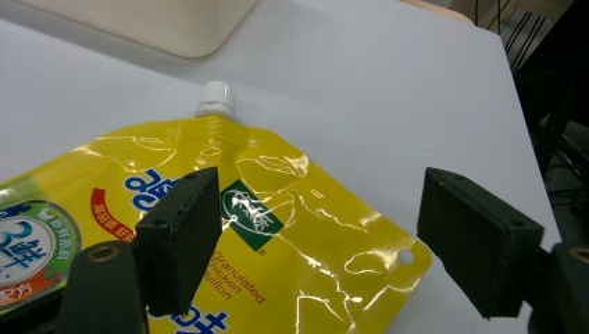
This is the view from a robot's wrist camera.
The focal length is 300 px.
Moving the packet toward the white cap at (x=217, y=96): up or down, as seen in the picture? up
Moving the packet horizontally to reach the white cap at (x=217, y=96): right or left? left
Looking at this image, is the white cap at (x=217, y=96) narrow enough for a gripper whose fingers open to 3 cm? yes
